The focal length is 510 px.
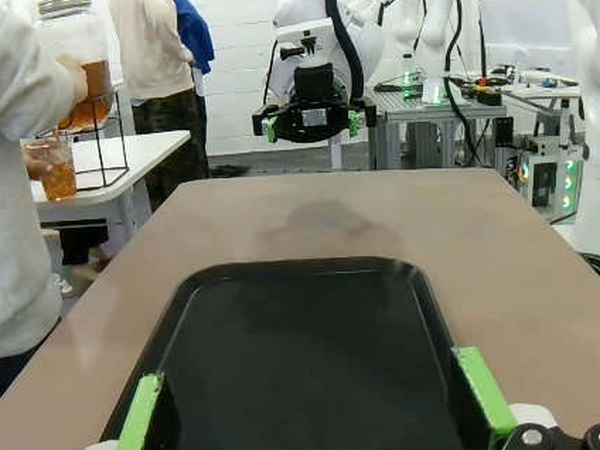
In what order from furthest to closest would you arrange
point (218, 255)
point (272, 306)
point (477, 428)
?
point (218, 255)
point (272, 306)
point (477, 428)

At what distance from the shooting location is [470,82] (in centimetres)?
260.0

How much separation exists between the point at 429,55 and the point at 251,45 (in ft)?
7.083

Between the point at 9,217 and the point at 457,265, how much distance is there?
1.728ft

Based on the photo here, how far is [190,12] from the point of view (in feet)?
8.285

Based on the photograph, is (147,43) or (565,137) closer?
(147,43)

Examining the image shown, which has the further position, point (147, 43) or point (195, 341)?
point (147, 43)

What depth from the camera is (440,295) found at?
1.687 feet

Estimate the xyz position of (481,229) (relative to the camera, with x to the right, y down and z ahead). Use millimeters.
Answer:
(244, 7, 657)

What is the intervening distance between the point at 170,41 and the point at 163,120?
38.6 centimetres

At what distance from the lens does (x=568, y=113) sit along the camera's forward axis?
239.4cm

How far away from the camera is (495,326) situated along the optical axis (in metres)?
0.453

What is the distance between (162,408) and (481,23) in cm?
282.4

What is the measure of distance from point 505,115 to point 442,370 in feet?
7.061

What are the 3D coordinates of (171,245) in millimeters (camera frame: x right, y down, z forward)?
(-175, 28, 682)

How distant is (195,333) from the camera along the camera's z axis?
1.569ft

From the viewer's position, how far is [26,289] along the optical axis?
549mm

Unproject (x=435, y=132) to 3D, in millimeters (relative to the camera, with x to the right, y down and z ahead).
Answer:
(736, -507, 2687)

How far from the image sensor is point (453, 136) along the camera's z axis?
2.481m

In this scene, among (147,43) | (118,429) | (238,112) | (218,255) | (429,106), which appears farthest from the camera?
(238,112)

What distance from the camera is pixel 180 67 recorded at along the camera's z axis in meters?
2.223

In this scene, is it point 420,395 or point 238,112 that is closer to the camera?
point 420,395

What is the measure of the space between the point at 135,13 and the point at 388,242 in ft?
6.299
